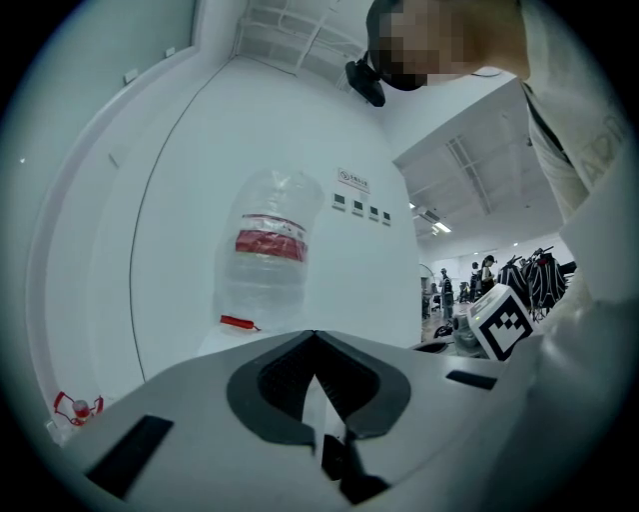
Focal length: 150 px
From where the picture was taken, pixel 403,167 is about 139.4 cm away.
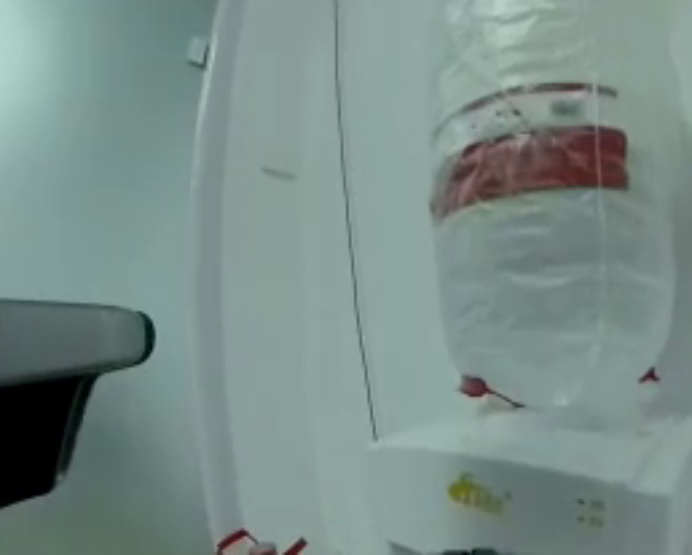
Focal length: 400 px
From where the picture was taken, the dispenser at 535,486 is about 25.0 cm away.
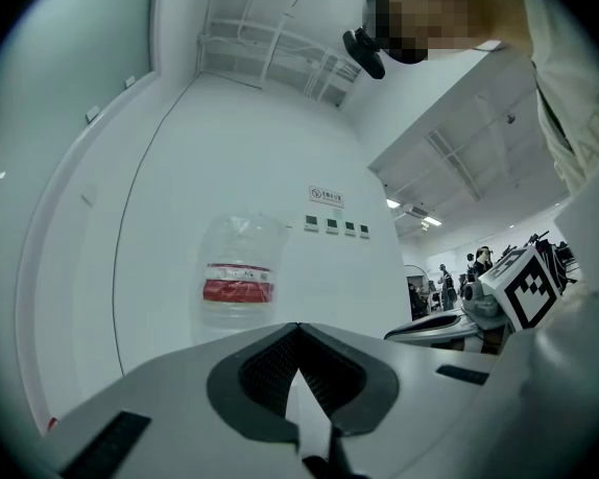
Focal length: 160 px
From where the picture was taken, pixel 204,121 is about 88.8 cm away.
